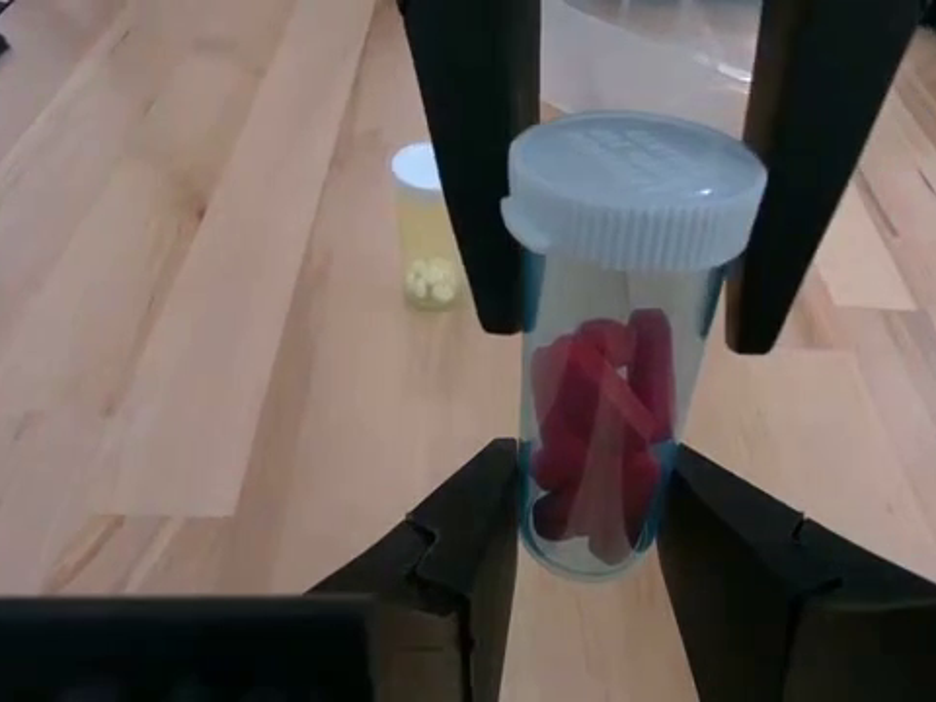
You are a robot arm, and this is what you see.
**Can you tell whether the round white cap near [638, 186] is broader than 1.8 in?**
no

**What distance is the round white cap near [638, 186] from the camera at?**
2.6 in

